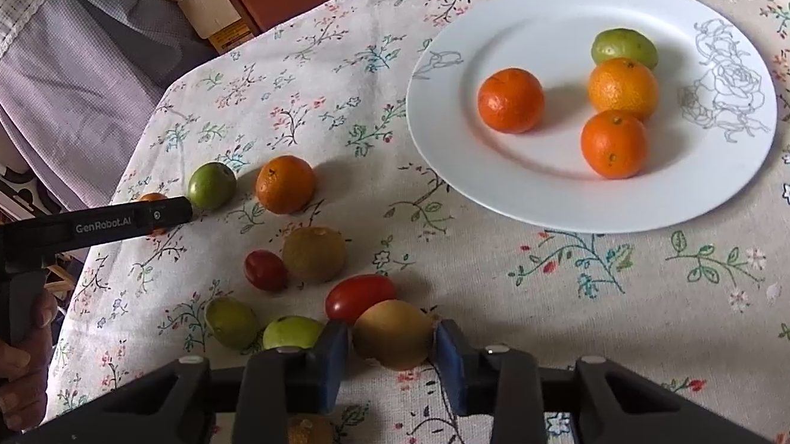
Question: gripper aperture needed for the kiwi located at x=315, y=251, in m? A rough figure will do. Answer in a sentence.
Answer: Edge to edge, the kiwi located at x=315, y=251 spans 0.03 m.

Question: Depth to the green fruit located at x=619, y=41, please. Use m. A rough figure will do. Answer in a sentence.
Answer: From where the picture was taken, the green fruit located at x=619, y=41 is about 0.19 m away.

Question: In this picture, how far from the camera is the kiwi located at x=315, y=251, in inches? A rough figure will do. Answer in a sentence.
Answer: From the viewpoint of this photo, the kiwi located at x=315, y=251 is 8 in away.

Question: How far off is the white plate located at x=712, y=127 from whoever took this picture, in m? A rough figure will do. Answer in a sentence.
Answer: The white plate located at x=712, y=127 appears at a camera distance of 0.16 m.

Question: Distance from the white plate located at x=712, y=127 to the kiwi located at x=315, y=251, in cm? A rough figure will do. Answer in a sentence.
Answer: The distance from the kiwi located at x=315, y=251 to the white plate located at x=712, y=127 is 20 cm.

